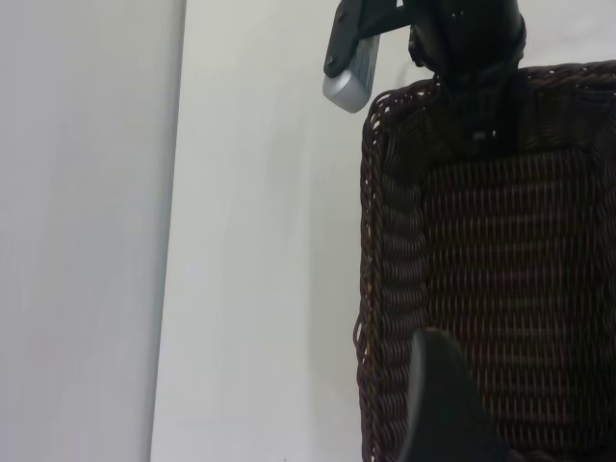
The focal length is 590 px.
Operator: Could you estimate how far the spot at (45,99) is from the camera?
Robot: approximately 56 centimetres
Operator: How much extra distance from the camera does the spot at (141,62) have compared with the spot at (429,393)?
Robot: approximately 58 centimetres
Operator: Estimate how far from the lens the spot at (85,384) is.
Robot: approximately 60 centimetres
